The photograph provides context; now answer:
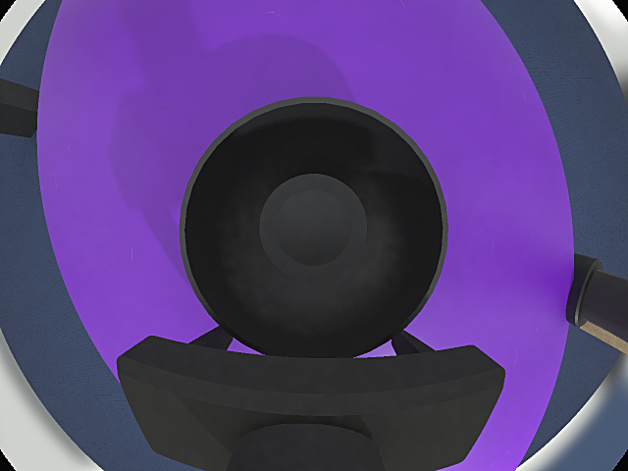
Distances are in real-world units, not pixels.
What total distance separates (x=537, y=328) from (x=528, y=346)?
0.023m

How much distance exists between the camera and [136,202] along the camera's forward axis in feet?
0.447

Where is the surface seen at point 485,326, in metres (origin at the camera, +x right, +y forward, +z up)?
(0.146, 0.154, -0.077)

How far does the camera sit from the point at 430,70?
0.127 m

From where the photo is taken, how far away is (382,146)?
0.102 meters

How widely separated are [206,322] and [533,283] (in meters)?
0.282

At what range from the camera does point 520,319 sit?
6.12 inches

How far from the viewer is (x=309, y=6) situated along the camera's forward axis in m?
0.119

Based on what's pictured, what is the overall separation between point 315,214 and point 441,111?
0.114 meters

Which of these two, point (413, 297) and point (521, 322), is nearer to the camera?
point (413, 297)

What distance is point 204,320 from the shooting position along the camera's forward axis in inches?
5.83

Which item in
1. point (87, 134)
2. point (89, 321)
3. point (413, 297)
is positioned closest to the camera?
point (413, 297)

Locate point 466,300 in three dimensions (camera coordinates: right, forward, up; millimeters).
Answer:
(117, 150, -50)

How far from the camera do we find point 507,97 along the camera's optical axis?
0.129 metres

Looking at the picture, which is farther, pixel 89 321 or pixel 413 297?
pixel 89 321

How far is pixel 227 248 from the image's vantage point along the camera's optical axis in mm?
119

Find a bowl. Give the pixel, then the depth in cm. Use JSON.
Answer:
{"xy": [313, 229], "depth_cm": 13.7}

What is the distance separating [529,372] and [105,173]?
48.4 centimetres
